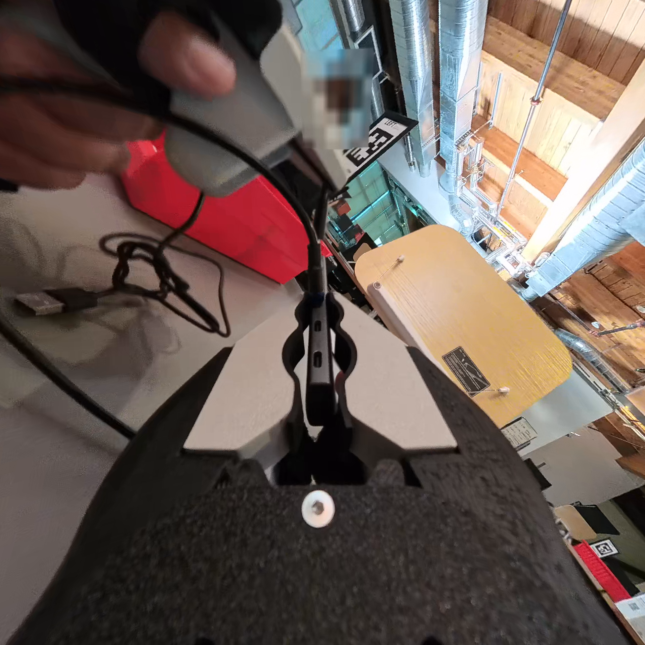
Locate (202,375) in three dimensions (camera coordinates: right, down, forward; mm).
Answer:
(-37, 16, 84)

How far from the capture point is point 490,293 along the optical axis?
47.0 cm

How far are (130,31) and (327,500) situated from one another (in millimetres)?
129

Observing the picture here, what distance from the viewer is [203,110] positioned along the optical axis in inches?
3.72

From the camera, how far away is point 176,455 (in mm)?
62

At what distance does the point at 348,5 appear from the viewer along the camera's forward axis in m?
3.74

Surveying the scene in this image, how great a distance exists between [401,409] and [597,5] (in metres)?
3.94

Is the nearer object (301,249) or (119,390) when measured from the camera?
(119,390)

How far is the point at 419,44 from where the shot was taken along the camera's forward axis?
3189 millimetres

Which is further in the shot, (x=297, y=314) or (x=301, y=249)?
(x=301, y=249)

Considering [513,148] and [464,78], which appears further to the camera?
[513,148]

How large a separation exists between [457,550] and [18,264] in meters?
0.21

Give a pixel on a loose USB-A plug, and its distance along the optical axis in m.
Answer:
[40, 302], 0.132 m

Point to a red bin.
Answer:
[237, 223]

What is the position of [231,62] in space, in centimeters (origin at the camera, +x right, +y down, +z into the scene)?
(-2.9, -8.4, 8.7)

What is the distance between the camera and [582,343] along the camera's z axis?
4.32 m

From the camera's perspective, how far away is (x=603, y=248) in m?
2.48

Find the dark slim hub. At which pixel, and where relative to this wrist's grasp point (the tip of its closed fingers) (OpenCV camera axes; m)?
[318,352], offset (-0.001, 0.026, -0.053)

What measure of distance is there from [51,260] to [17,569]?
144 mm

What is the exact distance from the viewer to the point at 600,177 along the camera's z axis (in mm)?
2445
